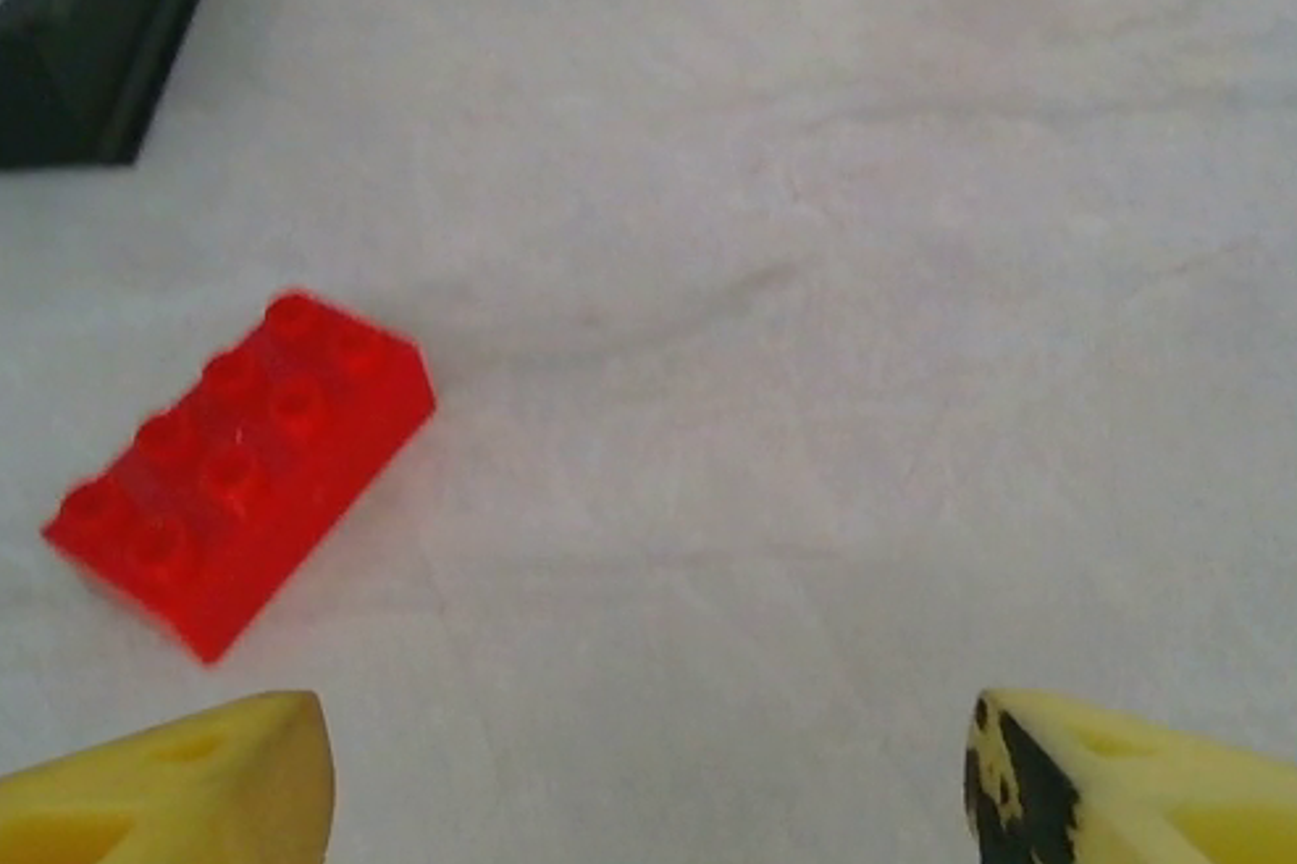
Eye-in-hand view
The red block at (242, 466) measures 3.5 cm across.
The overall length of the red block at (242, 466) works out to 6.1 cm.
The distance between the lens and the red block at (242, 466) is 17.1 cm.
